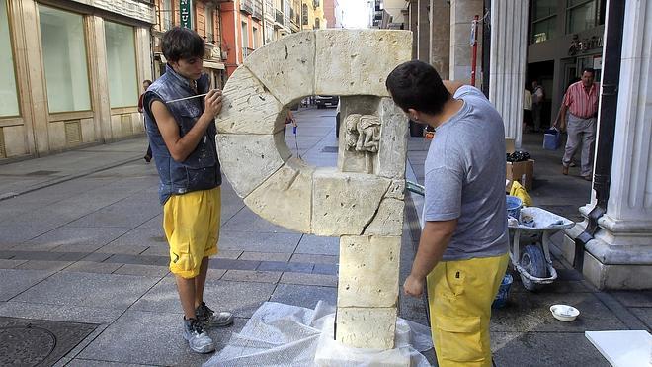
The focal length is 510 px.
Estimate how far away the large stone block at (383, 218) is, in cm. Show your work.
Opposite edges: (365, 228), (402, 228)
Actual span ≈ 19.6 cm
Span in the image = 402 − 365 = 37 px
Depth = focal length × actual span / span in the image = 510 × 19.6 / 37 = 270.2 cm
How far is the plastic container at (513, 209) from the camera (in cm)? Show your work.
Opposite edges: (514, 196), (514, 218)
Actual span ≈ 16.9 cm
Span in the image = 218 − 196 = 22 px
Depth = focal length × actual span / span in the image = 510 × 16.9 / 22 = 391.8 cm
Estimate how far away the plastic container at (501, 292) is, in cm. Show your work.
Opposite edges: (509, 272), (495, 308)
Actual span ≈ 26.1 cm
Span in the image = √((509 − 495)² + (308 − 272)²) = 39 px
Depth = focal length × actual span / span in the image = 510 × 26.1 / 39 = 341.3 cm
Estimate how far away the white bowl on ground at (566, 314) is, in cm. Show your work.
Opposite edges: (550, 310), (579, 313)
Actual span ≈ 20.0 cm
Span in the image = √((579 − 550)² + (313 − 310)²) = 29 px
Depth = focal length × actual span / span in the image = 510 × 20.0 / 29 = 351.7 cm
